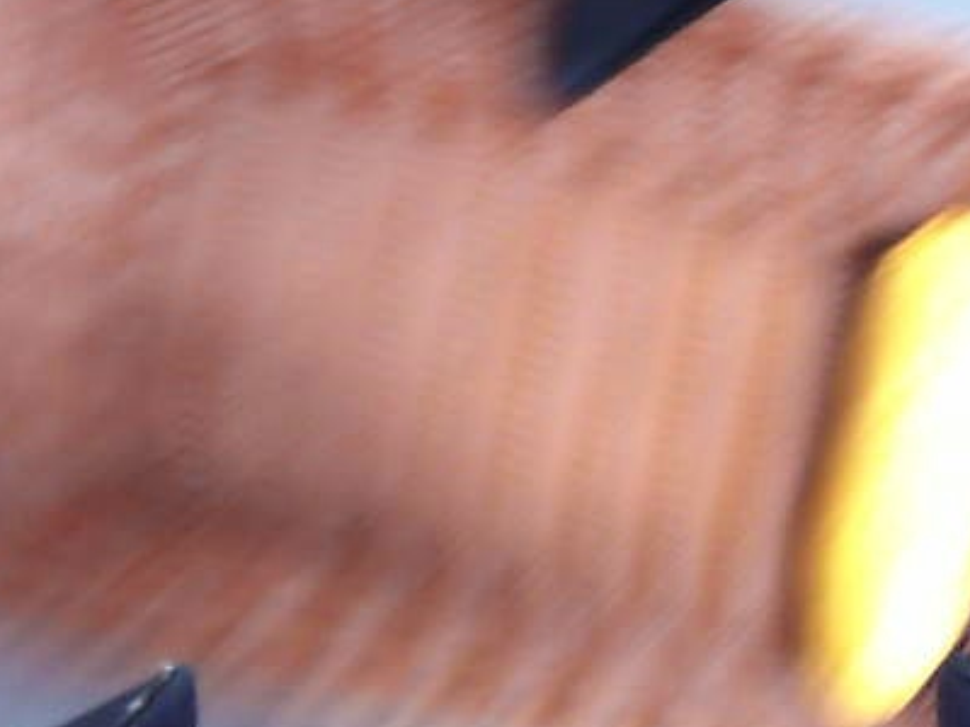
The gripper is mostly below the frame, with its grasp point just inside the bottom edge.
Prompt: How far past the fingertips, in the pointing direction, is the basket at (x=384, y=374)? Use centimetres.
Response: ~21.5 centimetres

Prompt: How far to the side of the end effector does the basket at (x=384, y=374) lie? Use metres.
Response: left: 0.058 metres

